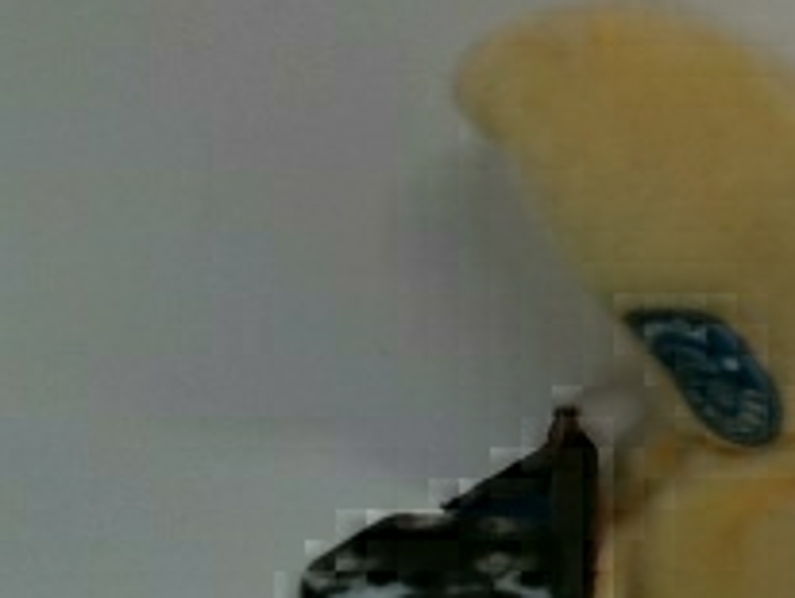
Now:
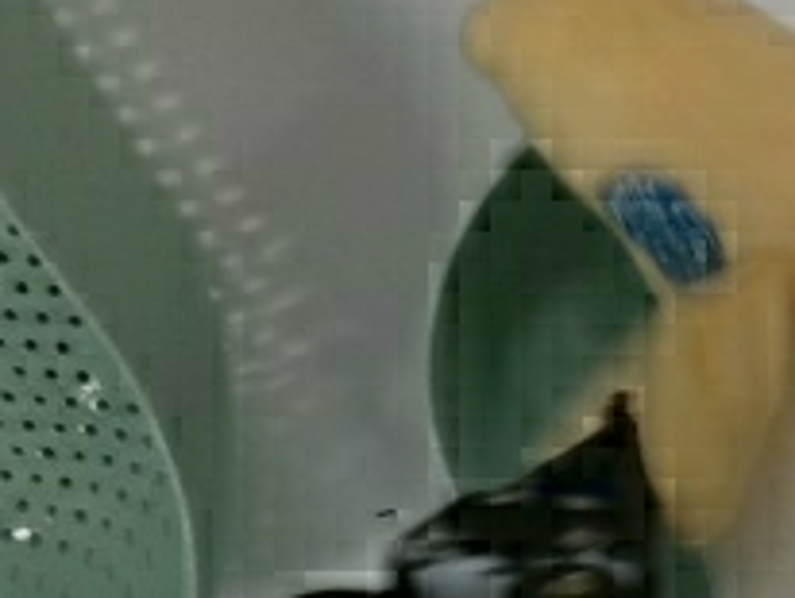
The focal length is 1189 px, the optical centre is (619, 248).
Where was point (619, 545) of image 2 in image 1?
on the gripper
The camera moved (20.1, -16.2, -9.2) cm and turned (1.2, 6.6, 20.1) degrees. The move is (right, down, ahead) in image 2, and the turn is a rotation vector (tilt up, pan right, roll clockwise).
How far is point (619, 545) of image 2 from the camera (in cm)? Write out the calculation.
Match in image 1: it moves with the camera, so can't triangulate
Estimated depth ≈ 11.8 cm
